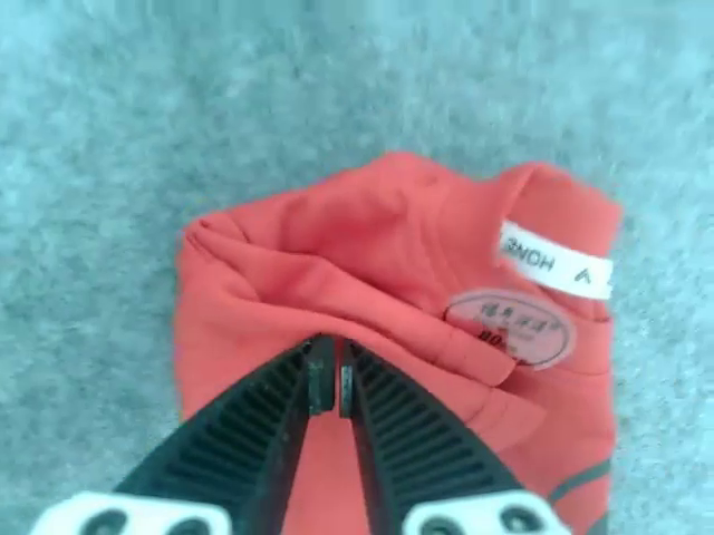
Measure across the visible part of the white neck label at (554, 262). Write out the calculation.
Actual span: about 1.1 cm
Opposite edges: (546, 286), (561, 246)
Span in pixels = sqrt((561 - 546)^2 + (286 - 246)^2) = 43 px
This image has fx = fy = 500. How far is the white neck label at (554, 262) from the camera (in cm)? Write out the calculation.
Distance from the camera = focal length * actual span / span in pixels = 500 * 1.1 / 43 = 12.8 cm
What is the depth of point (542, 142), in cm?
13.9
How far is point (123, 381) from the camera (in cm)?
13.5
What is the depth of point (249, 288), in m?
0.127
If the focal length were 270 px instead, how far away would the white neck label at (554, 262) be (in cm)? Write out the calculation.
Distance from the camera = focal length * actual span / span in pixels = 270 * 1.1 / 43 = 6.9 cm
